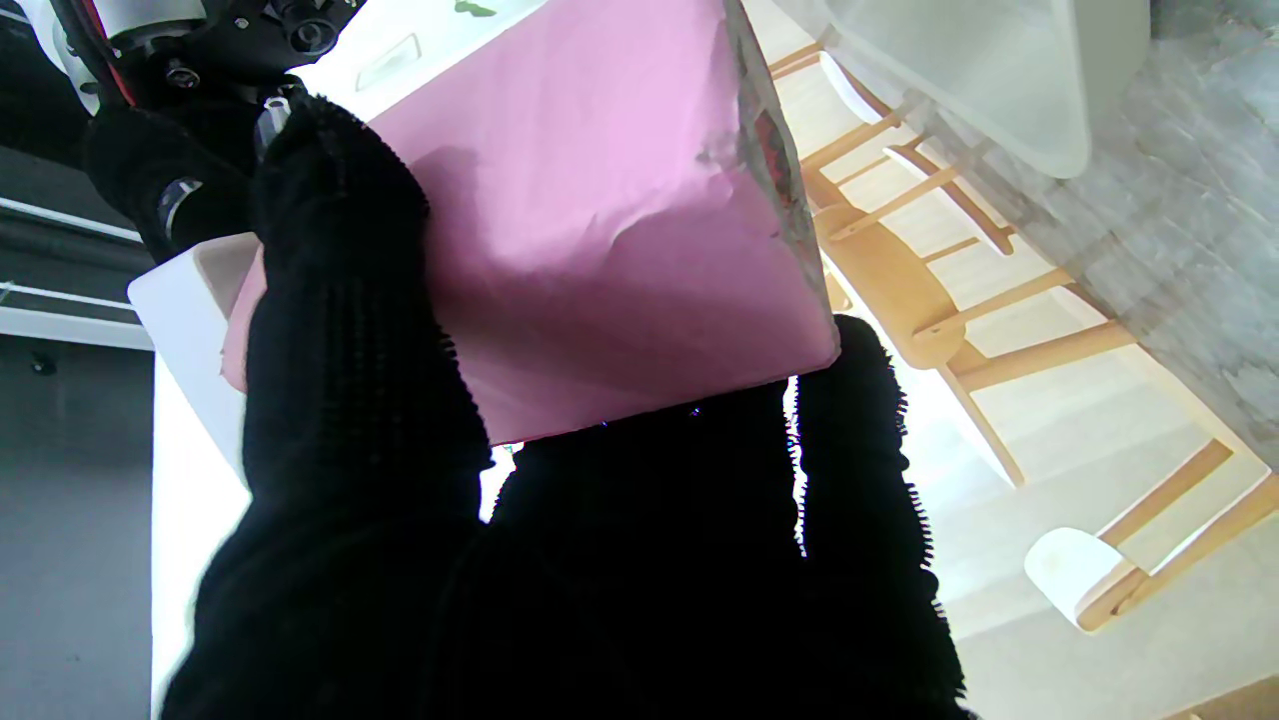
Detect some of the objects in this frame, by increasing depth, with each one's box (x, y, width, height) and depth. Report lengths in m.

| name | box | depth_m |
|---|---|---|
| white plastic tray | [822, 0, 328, 178] | 0.228 |
| wooden chair | [1024, 443, 255, 189] | 0.313 |
| wooden chair | [809, 181, 326, 306] | 0.431 |

